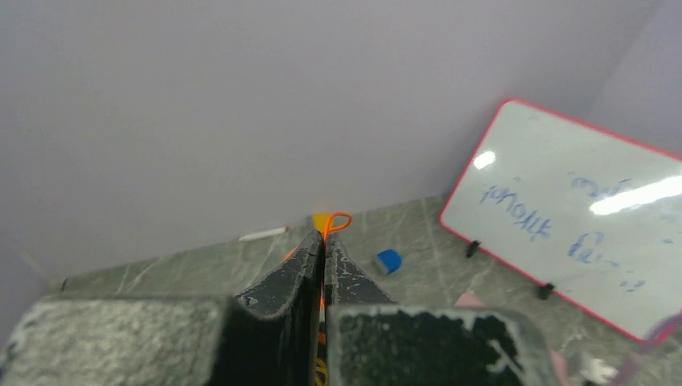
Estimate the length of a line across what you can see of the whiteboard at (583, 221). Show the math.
Actual size ≈ 28.8 cm
Edge pixels: (549, 283), (629, 139)
Size in the image = √((629 - 549)² + (283 - 139)²) = 165 px
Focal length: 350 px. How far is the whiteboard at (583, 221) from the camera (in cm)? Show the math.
Distance = focal length × actual size / size in the image = 350 × 28.8 / 165 = 61.1 cm
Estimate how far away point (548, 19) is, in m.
0.59
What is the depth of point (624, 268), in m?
0.59
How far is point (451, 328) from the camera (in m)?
0.03
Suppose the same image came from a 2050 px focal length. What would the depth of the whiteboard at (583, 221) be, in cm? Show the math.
Distance = focal length × actual size / size in the image = 2050 × 28.8 / 165 = 357.8 cm
